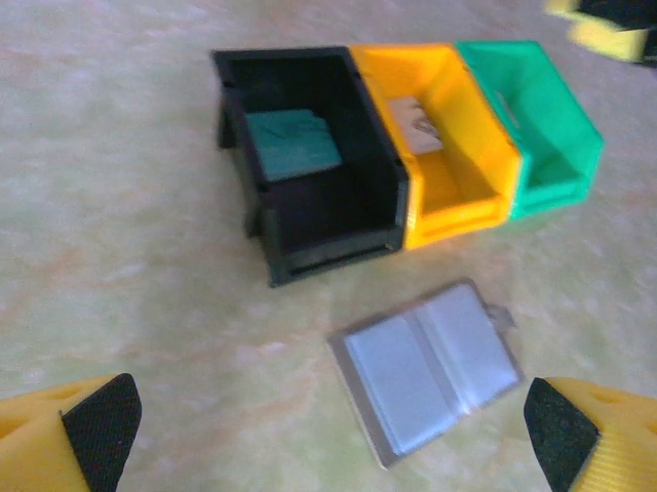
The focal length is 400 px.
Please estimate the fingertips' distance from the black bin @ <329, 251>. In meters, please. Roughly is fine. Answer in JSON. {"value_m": 0.22}
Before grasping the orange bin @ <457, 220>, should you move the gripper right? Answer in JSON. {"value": true}
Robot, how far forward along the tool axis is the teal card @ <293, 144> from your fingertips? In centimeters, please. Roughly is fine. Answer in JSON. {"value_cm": 30}
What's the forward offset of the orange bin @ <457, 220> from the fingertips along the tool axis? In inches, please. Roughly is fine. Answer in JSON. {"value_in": 10}
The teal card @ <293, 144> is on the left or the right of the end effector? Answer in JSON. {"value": "left"}
